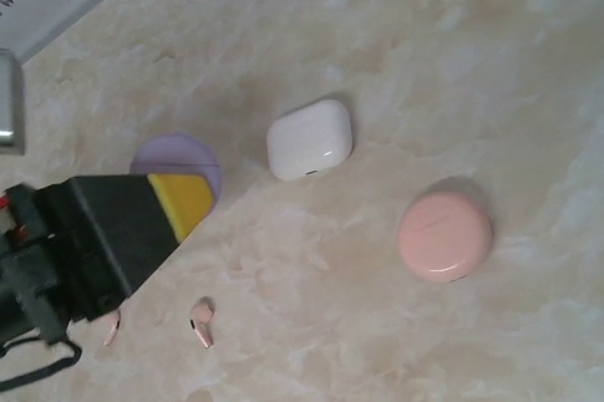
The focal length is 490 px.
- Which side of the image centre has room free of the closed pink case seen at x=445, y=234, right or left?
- left
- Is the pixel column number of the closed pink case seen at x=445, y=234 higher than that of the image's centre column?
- yes
